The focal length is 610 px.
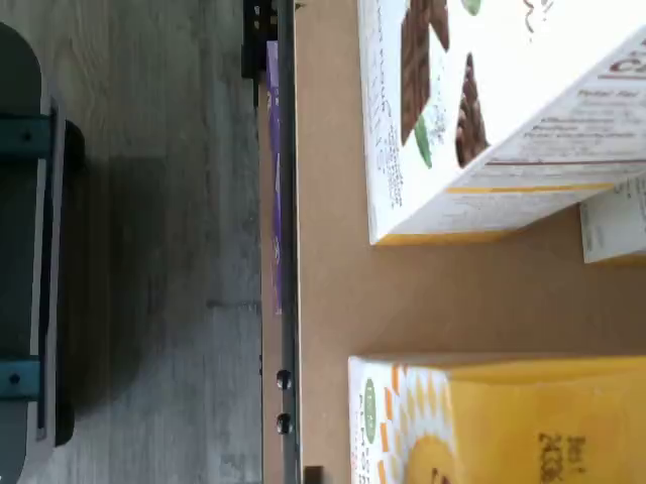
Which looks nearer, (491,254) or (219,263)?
(491,254)

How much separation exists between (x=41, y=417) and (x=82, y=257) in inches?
14.24

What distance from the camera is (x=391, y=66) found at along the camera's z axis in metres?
0.20

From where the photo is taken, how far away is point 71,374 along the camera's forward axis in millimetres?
914

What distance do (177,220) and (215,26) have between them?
0.34 meters

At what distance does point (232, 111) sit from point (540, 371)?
3.126 ft

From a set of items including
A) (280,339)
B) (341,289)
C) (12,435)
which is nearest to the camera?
(341,289)

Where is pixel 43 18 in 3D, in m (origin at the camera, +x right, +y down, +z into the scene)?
(-0.466, -0.380, 0.991)

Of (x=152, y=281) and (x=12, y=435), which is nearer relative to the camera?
(x=12, y=435)

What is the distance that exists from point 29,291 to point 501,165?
59.0 cm

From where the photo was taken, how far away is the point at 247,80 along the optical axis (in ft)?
3.35

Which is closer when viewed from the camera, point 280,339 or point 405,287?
point 405,287

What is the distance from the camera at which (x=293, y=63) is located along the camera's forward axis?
26.9cm

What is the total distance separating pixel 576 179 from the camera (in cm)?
15.6

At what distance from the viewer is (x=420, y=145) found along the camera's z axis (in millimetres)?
173

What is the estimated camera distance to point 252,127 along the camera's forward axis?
1011 millimetres

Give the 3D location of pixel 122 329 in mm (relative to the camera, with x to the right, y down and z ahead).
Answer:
(-319, 116, 933)

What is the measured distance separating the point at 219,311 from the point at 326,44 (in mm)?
736

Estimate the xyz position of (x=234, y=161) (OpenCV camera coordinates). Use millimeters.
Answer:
(-159, -150, 998)

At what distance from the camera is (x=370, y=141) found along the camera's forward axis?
0.787 ft

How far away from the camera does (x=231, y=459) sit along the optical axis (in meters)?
0.93

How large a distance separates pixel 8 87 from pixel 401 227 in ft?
1.89

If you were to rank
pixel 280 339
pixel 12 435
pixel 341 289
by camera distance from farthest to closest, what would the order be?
pixel 280 339
pixel 12 435
pixel 341 289
